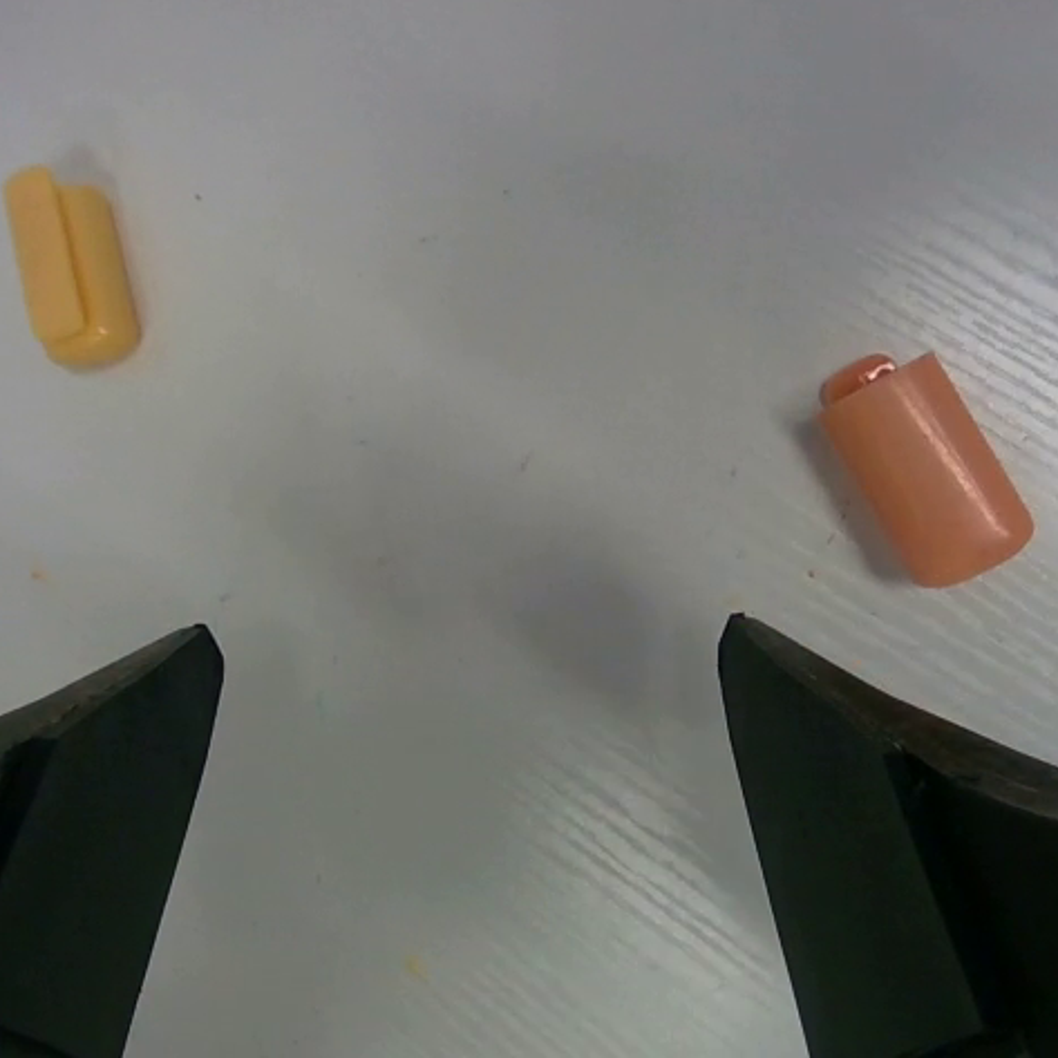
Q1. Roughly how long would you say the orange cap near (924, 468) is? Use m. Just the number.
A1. 0.046

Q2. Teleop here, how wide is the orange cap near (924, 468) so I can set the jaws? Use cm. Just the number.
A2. 2.4

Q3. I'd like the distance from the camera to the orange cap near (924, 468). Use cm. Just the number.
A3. 15.9

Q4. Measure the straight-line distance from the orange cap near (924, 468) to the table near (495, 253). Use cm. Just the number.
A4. 9.7

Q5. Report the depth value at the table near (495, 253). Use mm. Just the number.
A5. 191

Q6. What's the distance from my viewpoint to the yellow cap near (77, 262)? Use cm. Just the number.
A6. 20.4

